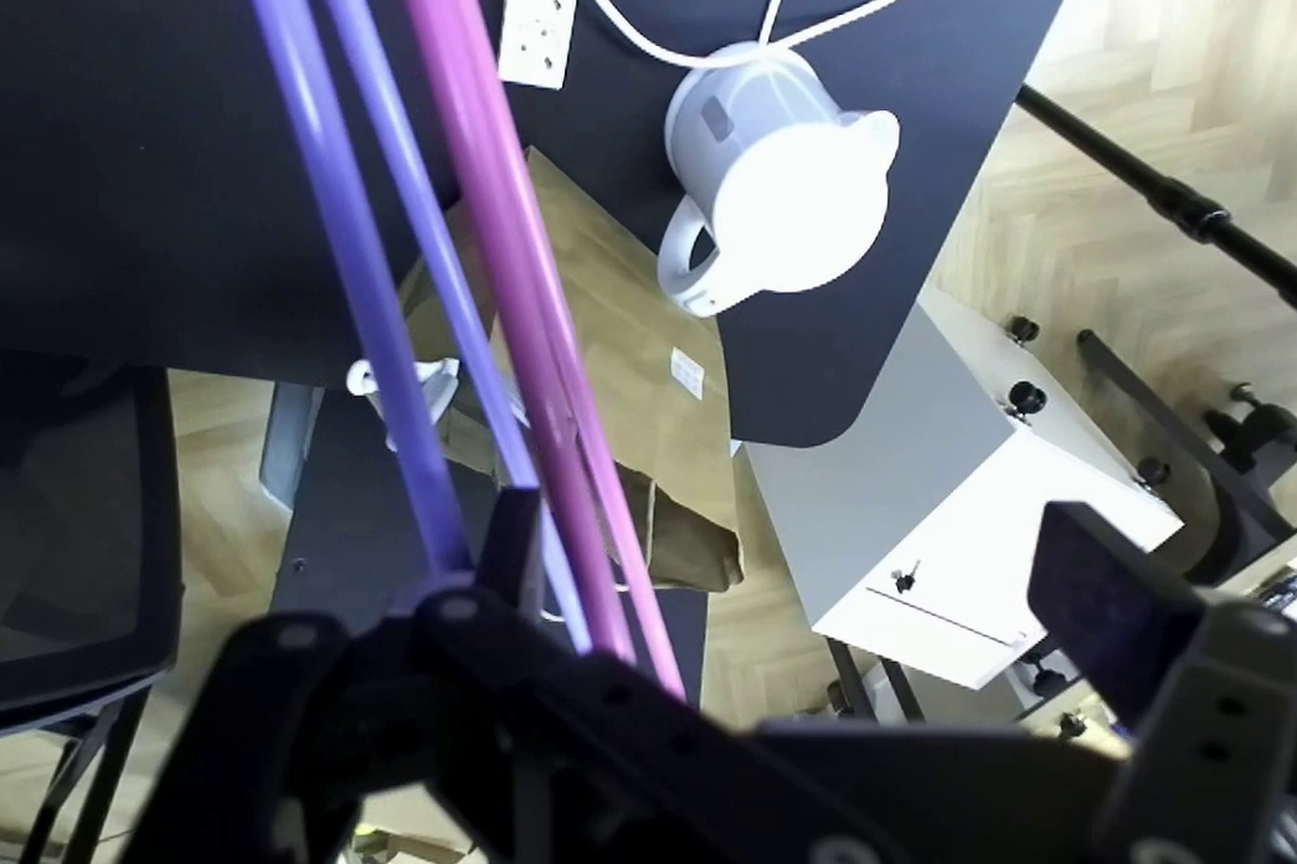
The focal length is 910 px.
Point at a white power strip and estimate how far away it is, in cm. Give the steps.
Position in the image: (524, 67)
Opposite edges: (503, 25), (571, 32)
Span in pixels = √((571 − 503)² + (32 − 25)²) = 68 px
Real span ≈ 5.0 cm
Distance from the camera = focal length × real span / span in pixels = 910 × 5.0 / 68 = 66.9 cm
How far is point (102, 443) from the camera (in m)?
0.887
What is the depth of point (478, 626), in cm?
11.2
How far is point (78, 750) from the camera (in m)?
2.101
